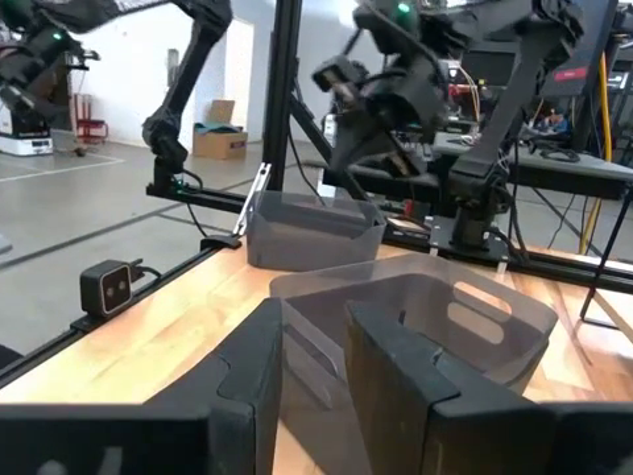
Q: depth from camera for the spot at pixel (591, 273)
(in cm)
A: 73.3 cm
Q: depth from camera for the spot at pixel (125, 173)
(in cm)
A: 448.7 cm
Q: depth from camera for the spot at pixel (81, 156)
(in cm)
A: 495.2 cm
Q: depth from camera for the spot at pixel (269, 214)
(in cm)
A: 75.7 cm
